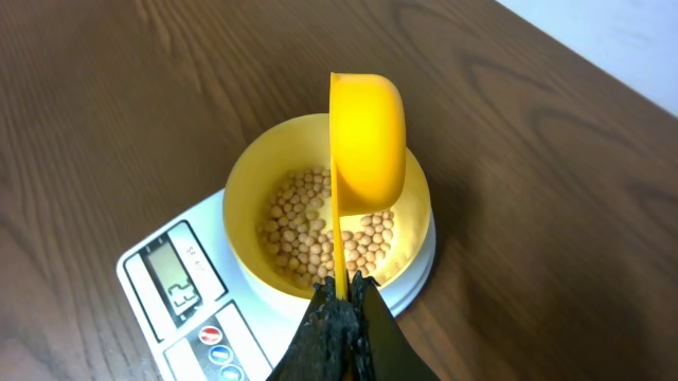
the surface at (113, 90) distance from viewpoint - 344 mm.
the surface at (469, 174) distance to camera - 301 mm.
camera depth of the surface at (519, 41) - 379 mm.
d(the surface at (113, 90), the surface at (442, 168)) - 331 mm.
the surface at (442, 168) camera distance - 304 mm.
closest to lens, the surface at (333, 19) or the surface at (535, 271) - The surface at (535, 271).
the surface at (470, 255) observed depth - 268 mm.
